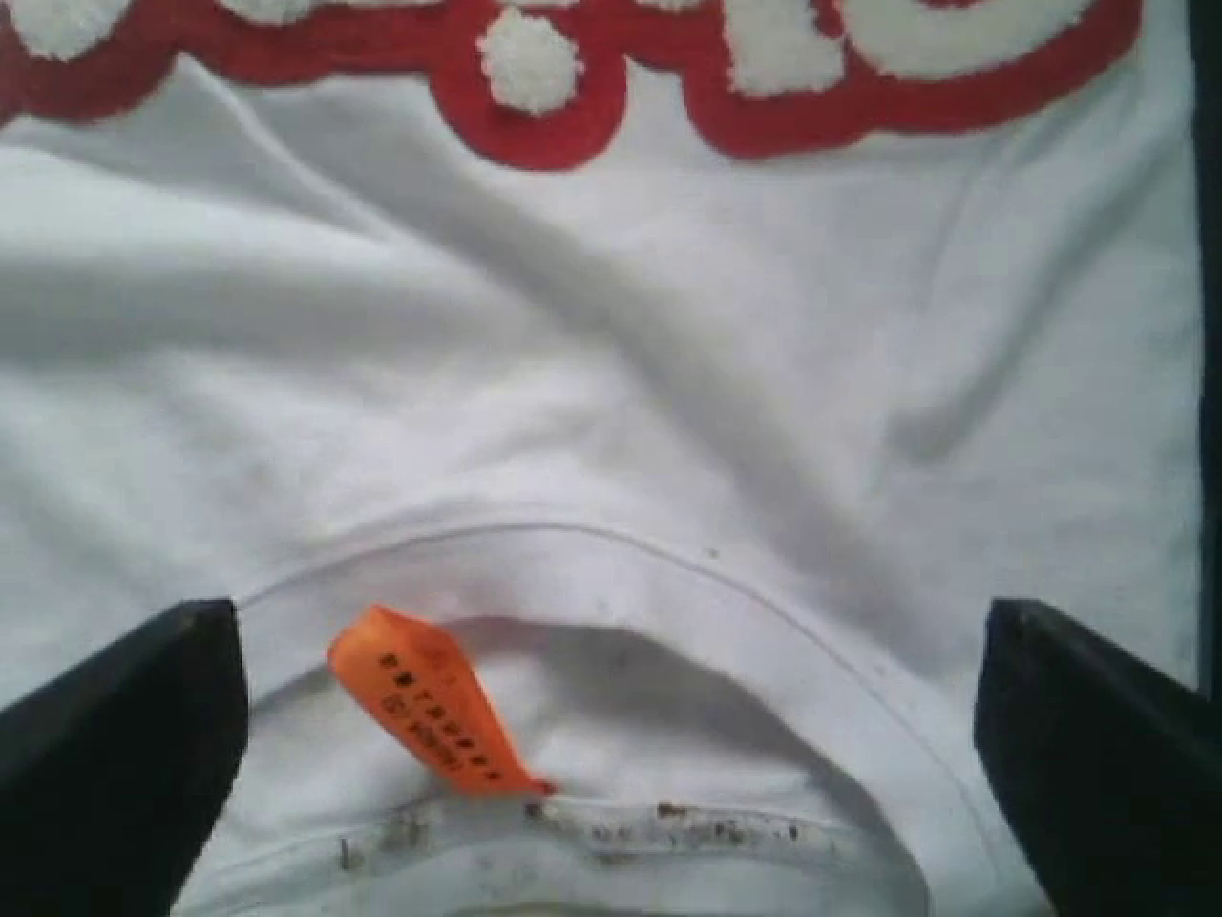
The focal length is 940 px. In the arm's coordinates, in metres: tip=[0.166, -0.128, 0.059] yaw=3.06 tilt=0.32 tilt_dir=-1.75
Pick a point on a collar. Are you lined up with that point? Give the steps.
Collar: pixel (575, 554)
Where the gripper would land: (605, 569)
Error right in the picture ≈ -0.005 m
Error up in the picture ≈ 0.003 m
Picture right, in the arm's axes = (cos(yaw), sin(yaw)) = (cos(3.06), sin(3.06)) = (-0.997, 0.082)
Picture up, in the arm's axes = (-sin(yaw), cos(yaw)) = (-0.082, -0.997)
Move = error right × picture right + error up × picture up = -0.005 × (-0.997, 0.082) + 0.003 × (-0.082, -0.997) = (0.005, -0.003) m
New position = tip + move = (0.166, -0.128) + (0.005, -0.003) = (0.171, -0.131) m
Distance to move = √(0.005² + (-0.003)²) = 0.006 m
Lined up (within 0.02 m)? 0.006 < 0.02, so yes
